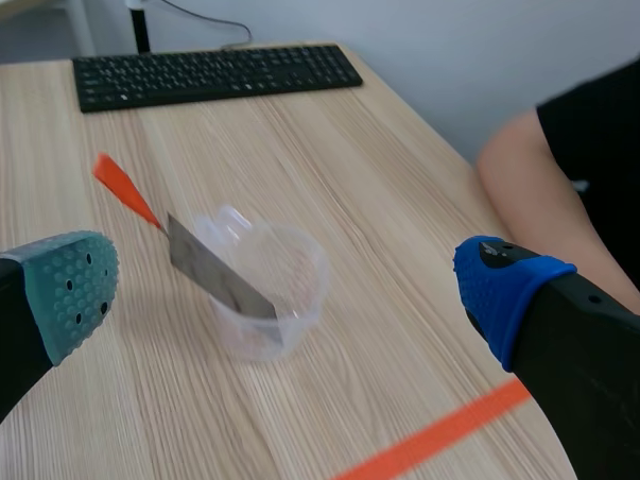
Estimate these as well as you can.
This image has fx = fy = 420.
> What's the depth of the keyboard located at (213, 66) in this frame?
About 62.3 centimetres.
> How far from the camera would you say the spot at pixel (218, 450) is?
About 29.9 centimetres.
> Please tell me the depth of the thin metal strip located at (220, 274) as seen from the camera.
About 30.3 centimetres.
> Tell which is farther away: the counter located at (330, 168) or the spot at pixel (519, 420).
The counter located at (330, 168).
> Distance of the counter located at (330, 168) relative to the thin metal strip located at (220, 274)?
About 26.8 centimetres.
